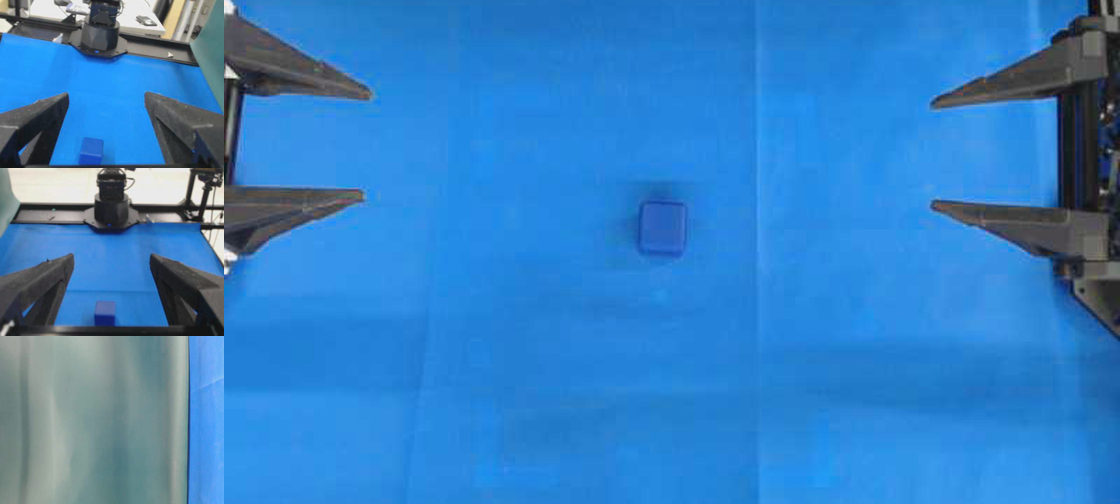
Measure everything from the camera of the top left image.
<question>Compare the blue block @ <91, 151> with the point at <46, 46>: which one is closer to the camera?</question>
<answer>The blue block @ <91, 151>.</answer>
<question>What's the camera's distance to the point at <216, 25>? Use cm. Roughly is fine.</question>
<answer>81 centimeters.</answer>
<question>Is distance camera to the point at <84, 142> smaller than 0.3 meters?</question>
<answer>No.</answer>
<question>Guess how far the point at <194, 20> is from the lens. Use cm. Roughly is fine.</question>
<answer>227 centimeters.</answer>
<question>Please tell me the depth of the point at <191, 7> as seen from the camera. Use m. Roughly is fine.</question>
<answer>2.38 meters.</answer>
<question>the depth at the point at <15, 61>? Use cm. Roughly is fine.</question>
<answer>66 centimeters.</answer>
